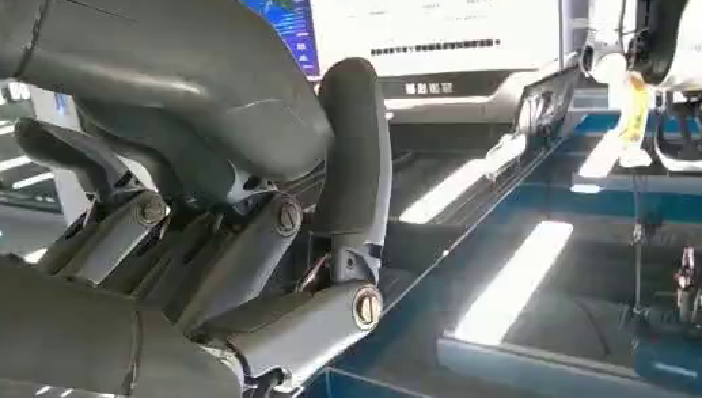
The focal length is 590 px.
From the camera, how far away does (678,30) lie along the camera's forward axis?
5.480 ft

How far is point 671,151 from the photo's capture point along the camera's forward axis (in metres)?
1.92

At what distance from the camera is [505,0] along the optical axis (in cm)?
682.6

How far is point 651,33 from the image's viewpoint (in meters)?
1.75

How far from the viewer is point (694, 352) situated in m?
1.97

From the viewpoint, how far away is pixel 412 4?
24.069 ft

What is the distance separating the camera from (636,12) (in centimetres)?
174.3

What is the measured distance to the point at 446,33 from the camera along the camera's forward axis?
7.25 meters

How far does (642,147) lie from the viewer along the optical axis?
78.56 inches
